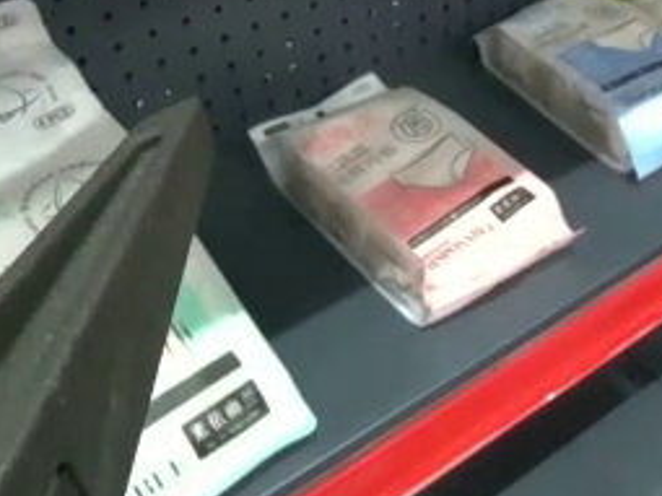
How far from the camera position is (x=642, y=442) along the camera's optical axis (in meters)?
0.88

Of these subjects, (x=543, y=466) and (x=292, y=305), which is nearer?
(x=292, y=305)

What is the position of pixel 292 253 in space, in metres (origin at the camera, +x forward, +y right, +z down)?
(0.597, -0.024, 0.004)

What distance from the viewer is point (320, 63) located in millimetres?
693

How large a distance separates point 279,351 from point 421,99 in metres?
0.21

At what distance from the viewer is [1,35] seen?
0.56 metres

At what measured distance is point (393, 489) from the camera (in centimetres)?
51.7

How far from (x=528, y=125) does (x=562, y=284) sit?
0.529 ft

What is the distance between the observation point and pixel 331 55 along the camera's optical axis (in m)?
0.69

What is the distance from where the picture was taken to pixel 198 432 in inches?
18.35

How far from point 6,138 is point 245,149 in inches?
7.46

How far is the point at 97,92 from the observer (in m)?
0.62

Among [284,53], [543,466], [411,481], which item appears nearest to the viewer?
[411,481]

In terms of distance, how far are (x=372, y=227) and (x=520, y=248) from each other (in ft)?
0.32

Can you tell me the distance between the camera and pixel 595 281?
542mm

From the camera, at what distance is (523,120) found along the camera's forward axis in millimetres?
657

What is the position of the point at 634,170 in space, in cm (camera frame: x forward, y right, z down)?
(58.7, 22.0, -5.5)

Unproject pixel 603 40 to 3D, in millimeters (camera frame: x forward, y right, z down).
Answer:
(640, 216, -164)

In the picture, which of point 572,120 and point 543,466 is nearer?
point 572,120

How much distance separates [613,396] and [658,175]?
0.40m

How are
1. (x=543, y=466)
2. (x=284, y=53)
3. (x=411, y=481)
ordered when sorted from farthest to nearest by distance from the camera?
(x=543, y=466), (x=284, y=53), (x=411, y=481)

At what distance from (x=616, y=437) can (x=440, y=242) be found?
476 millimetres

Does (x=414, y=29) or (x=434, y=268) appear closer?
(x=434, y=268)
